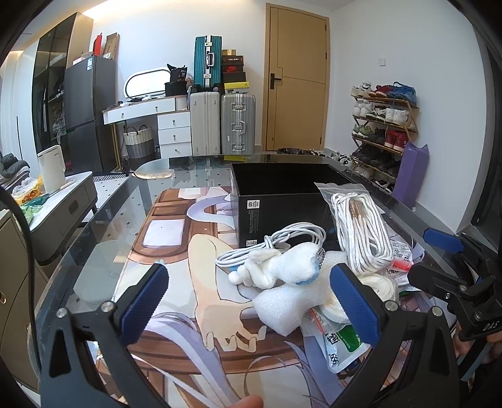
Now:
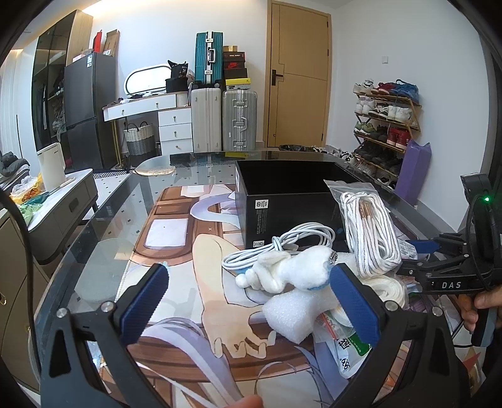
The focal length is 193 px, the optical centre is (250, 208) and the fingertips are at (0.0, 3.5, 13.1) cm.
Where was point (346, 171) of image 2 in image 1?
[339, 173]
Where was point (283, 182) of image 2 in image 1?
[277, 184]
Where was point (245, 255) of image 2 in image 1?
[238, 253]
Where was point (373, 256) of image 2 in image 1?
[364, 254]
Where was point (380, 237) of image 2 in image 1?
[371, 236]
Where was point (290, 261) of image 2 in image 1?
[279, 258]
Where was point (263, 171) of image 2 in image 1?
[256, 172]
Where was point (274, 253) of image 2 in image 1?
[264, 250]
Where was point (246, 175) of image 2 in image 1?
[239, 177]
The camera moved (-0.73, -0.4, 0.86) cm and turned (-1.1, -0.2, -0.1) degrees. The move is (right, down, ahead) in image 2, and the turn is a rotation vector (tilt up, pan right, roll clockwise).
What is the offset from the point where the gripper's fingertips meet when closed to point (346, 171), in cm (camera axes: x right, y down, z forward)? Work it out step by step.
Same point in image 1: (339, 173)
Lens distortion: too large to triangulate
Estimated depth ≈ 27.7 cm
Right of the camera ≈ 15.3 cm
Down from the camera ≈ -5.9 cm
From the fingertips = (right, down, depth) − fingertips = (15.3, -5.9, 27.7) − (0.0, 3.5, 13.1) = (15.3, -9.4, 14.6) cm
Between the fingers? no
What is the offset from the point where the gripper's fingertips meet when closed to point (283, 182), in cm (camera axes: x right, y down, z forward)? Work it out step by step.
Same point in image 1: (277, 184)
Lens distortion: small
Corrected for the turn = (277, 184) rotated by (1.1, 0.2, 0.1) degrees = (278, 180)
Shift in x = 278 − 283 = -5 px, too small to triangulate
Estimated depth ≈ 31.3 cm
Right of the camera ≈ 5.5 cm
Down from the camera ≈ -4.4 cm
From the fingertips = (right, down, depth) − fingertips = (5.5, -4.4, 31.3) − (0.0, 3.5, 13.1) = (5.5, -7.9, 18.2) cm
Between the fingers? no
